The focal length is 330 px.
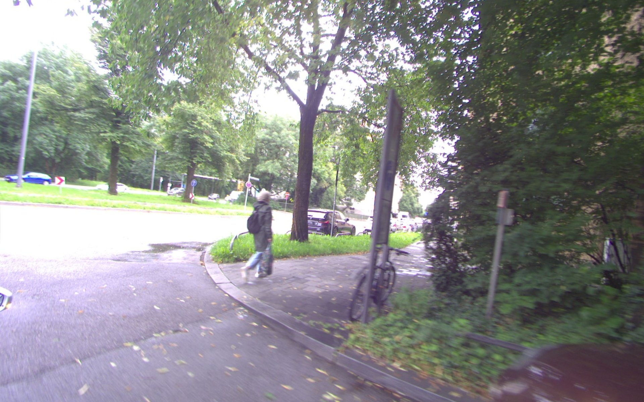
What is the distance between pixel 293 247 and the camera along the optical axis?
9.51m

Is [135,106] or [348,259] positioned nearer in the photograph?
[135,106]

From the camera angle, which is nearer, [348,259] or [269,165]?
[348,259]

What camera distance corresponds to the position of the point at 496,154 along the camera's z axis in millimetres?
6474

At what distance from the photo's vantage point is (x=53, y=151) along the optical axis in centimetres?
4316

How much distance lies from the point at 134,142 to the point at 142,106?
28.2 metres

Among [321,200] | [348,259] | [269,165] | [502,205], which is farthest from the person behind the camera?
[321,200]

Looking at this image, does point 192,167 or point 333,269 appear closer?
point 333,269

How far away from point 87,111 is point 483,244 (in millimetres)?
34123

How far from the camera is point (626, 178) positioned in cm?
513

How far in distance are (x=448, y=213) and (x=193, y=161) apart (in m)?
29.4

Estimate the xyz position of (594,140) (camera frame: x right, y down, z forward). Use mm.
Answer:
(3347, -825, 4094)

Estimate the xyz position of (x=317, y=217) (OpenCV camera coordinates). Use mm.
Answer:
(-281, 346, 15598)

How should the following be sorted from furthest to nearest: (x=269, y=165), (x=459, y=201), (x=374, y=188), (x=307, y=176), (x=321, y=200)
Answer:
(x=321, y=200) → (x=269, y=165) → (x=374, y=188) → (x=307, y=176) → (x=459, y=201)

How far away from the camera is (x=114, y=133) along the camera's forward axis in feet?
92.0

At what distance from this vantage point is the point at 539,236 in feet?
13.7

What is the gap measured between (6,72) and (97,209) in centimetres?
4381

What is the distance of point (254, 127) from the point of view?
546 inches

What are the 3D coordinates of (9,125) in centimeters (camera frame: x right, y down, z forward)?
(-4419, -1149, 4653)

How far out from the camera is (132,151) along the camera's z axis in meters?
31.4

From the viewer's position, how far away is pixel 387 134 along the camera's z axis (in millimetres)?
4084

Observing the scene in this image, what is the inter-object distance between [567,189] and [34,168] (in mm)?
62482

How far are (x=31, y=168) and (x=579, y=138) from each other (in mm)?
67619
